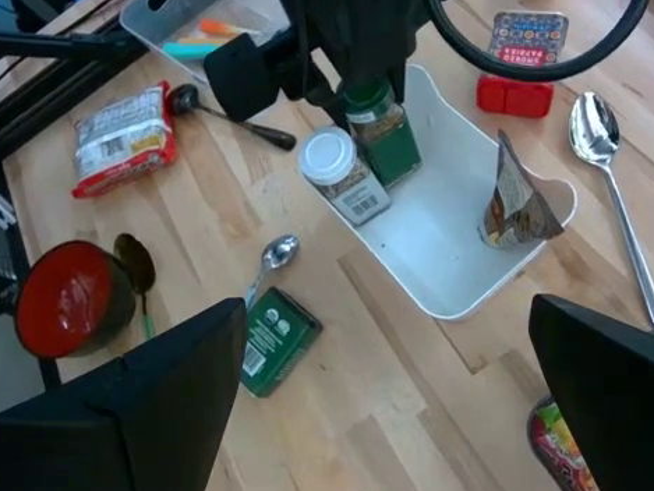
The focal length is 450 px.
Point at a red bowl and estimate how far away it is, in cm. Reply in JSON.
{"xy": [73, 295], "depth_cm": 46.2}
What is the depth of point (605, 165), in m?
0.390
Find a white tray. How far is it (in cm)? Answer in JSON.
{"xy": [459, 261], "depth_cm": 40.0}
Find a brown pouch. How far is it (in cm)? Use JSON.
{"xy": [519, 205], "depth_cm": 31.3}
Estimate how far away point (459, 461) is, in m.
0.355
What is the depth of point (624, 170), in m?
0.390
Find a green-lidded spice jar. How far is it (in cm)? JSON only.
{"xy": [379, 136], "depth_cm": 36.2}
